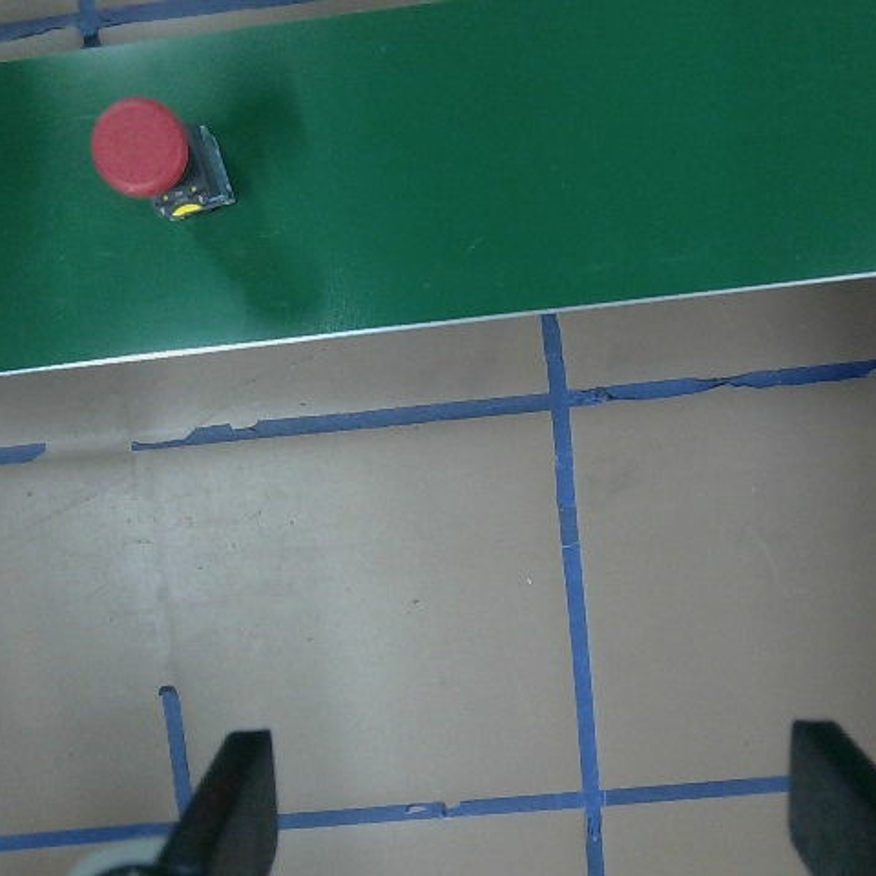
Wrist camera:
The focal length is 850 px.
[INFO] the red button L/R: left
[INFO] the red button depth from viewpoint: 360 millimetres
